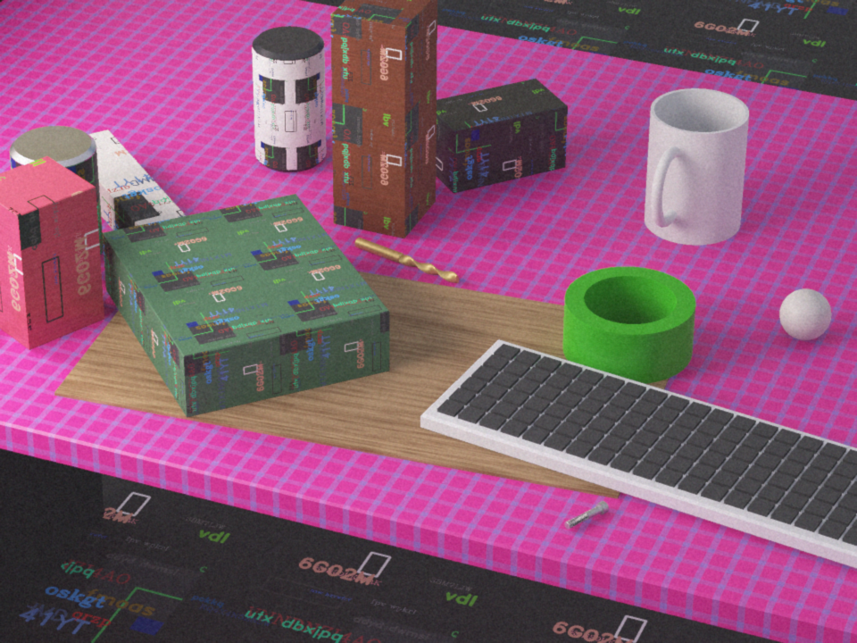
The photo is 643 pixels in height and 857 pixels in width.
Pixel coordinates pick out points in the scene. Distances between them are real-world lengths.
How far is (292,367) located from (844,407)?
44.5 cm

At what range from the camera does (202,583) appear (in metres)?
3.154

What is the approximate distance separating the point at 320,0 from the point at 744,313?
2.405m

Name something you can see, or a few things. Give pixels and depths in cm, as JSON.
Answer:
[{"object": "bolt", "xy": [588, 514], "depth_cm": 198.7}]

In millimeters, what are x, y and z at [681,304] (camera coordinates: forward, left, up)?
(2160, -207, 14)

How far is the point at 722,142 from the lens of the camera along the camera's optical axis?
90.28 inches

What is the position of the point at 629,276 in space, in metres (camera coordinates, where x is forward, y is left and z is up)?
(2.199, -0.168, 0.038)

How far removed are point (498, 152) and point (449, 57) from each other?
267 millimetres

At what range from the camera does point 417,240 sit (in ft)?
7.699

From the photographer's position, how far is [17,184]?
2164 millimetres

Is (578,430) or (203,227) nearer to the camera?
(578,430)

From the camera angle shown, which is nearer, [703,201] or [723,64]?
[703,201]

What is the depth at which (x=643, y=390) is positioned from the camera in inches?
82.99

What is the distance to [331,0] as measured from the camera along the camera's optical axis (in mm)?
4544

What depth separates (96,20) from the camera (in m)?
2.725

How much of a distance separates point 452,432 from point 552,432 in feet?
0.259

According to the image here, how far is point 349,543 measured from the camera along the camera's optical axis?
3224 mm
